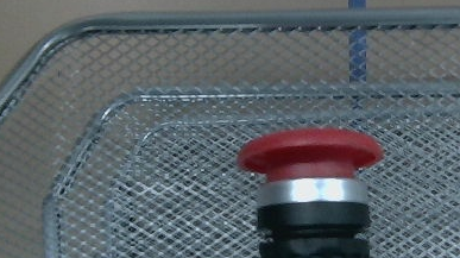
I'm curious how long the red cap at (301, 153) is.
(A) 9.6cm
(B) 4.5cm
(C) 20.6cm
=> (B)
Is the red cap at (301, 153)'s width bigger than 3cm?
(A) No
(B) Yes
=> (A)
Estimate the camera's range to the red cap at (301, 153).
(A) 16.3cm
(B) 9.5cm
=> (A)
